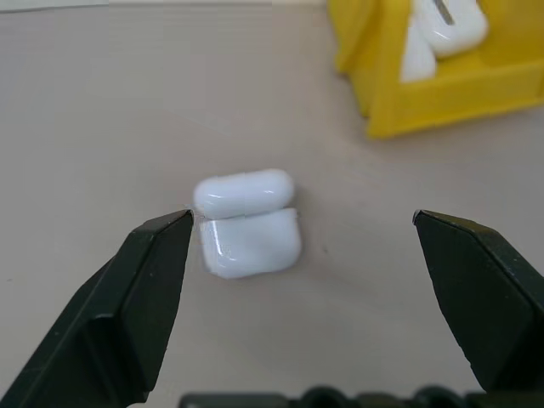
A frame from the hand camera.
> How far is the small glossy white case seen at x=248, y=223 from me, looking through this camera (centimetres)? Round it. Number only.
16
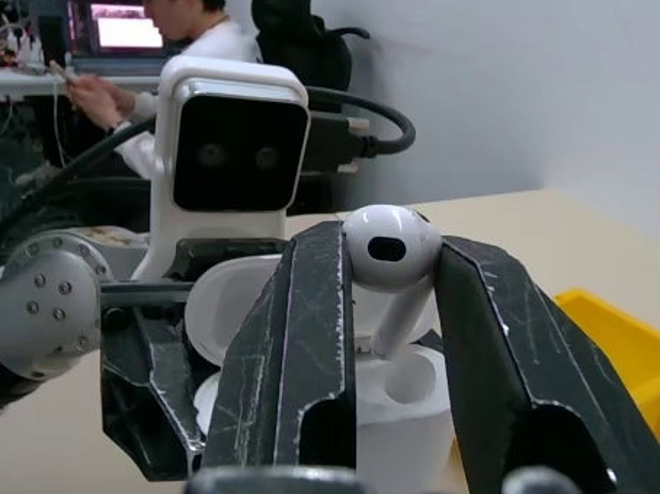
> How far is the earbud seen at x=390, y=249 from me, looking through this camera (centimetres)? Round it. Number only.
10
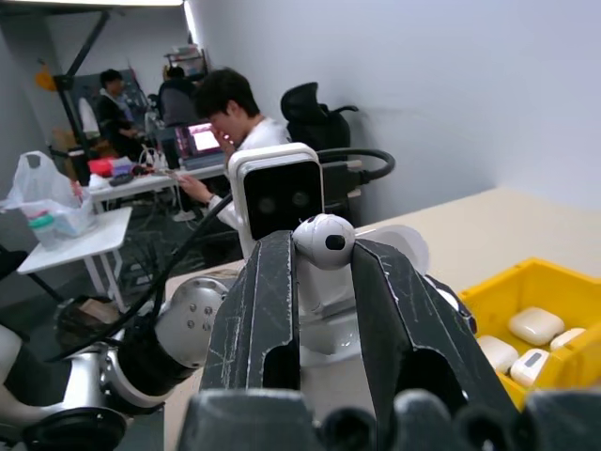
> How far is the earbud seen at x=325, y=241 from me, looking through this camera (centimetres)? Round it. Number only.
9
